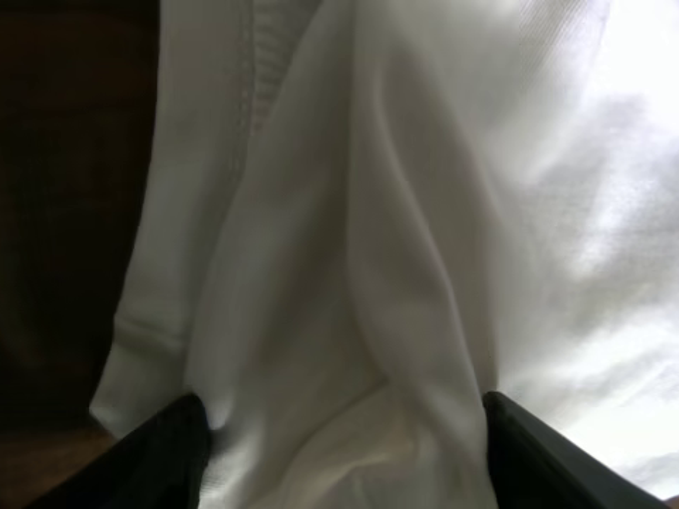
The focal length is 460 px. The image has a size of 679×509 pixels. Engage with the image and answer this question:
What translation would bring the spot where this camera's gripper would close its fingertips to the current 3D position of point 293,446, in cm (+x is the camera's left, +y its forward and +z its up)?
(1.0, 0.7, -0.9)

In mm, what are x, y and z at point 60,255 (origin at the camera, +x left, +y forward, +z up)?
(53, 86, 0)

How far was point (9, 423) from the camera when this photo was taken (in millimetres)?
92

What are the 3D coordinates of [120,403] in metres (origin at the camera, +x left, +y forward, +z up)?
(0.045, 0.094, -0.031)

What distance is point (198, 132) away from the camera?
85 millimetres

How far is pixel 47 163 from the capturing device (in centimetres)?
8.2

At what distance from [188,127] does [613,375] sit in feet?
0.381

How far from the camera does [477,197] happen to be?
9.4 cm

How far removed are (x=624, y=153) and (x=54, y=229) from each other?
11.8 cm

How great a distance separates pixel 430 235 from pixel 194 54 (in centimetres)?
5.6

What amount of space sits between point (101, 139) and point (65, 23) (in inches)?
0.77

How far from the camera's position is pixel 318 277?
0.095 meters

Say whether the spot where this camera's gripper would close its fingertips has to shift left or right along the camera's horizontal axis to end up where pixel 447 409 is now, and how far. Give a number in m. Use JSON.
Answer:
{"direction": "right", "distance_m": 0.022}

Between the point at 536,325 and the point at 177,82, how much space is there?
0.303 feet

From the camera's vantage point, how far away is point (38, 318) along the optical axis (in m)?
0.088

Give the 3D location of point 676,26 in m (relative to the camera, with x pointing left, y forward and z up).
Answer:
(-0.070, 0.094, 0.048)

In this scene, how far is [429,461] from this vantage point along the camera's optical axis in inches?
3.75

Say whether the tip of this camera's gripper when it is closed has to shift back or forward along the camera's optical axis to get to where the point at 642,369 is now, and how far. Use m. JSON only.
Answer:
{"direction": "forward", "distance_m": 0.022}

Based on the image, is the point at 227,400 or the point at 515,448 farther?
the point at 227,400

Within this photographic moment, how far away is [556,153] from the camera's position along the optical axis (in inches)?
3.83

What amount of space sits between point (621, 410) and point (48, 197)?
144mm

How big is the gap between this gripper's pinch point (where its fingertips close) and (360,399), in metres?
0.008

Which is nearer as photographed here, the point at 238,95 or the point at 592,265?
the point at 238,95

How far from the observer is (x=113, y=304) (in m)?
0.090
